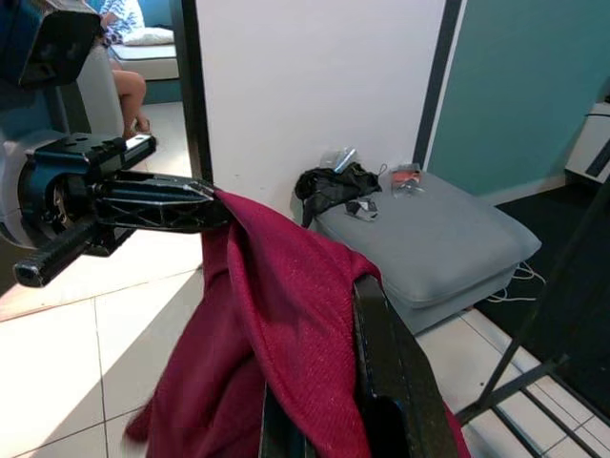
[INFO] distance between the surface at 243,43 and the fabric @ 277,324: 105 cm
[INFO] distance between the surface at 262,349 and the surface at 71,311: 140 cm
[INFO] distance between the surface at 417,185 and the surface at 355,221: 30 cm
